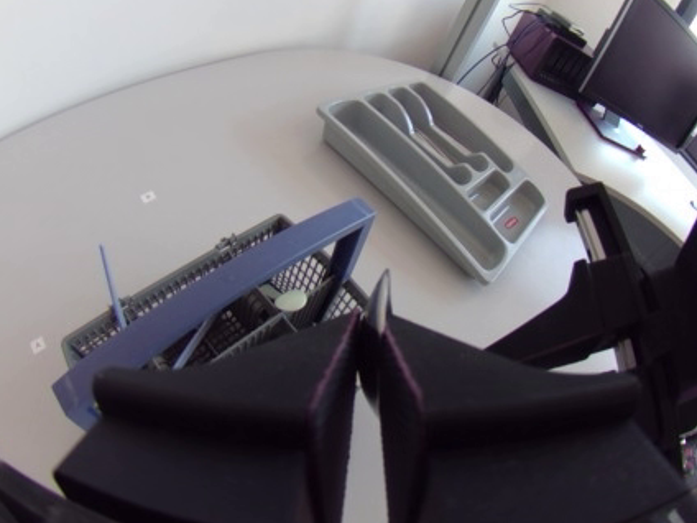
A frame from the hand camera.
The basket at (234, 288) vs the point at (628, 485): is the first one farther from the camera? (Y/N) Y
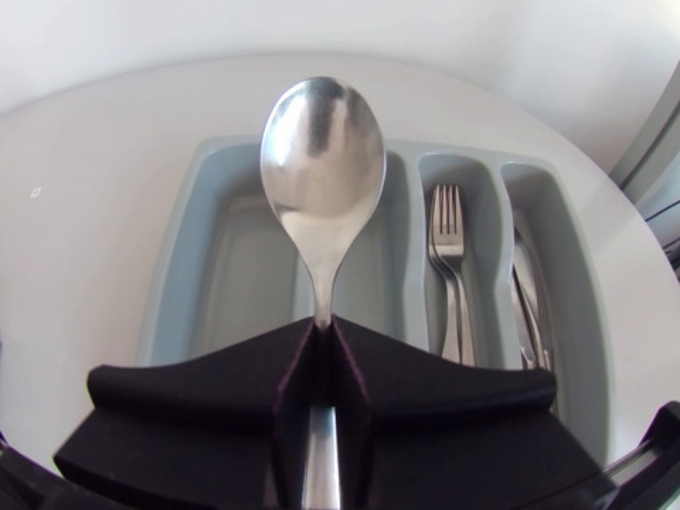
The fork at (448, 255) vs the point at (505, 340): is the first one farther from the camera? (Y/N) Y
